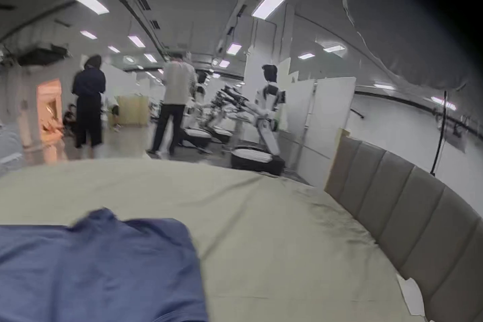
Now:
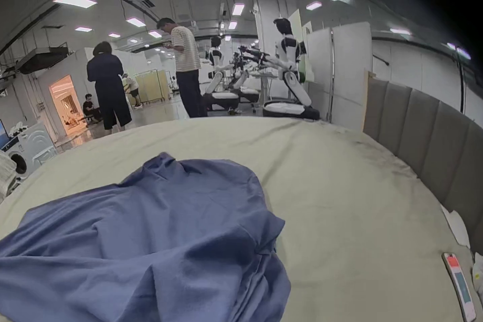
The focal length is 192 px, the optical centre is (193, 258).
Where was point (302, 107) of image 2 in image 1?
[269, 155]
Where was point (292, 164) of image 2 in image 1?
[237, 236]
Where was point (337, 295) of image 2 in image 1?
out of view
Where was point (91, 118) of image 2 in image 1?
[67, 129]
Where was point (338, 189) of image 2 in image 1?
[282, 271]
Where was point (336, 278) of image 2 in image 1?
out of view
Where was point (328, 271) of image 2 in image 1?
out of view
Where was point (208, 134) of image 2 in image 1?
[161, 185]
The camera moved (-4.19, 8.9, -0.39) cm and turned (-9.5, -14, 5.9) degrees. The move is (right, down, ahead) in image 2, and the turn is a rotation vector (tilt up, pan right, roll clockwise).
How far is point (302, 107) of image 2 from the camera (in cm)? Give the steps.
Same point in image 1: (269, 155)
Lens distortion: too large to triangulate
Estimated depth ~ 157.5 cm
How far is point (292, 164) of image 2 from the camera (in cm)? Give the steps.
Same point in image 1: (237, 236)
Lens distortion: too large to triangulate
Estimated depth ~ 37.3 cm
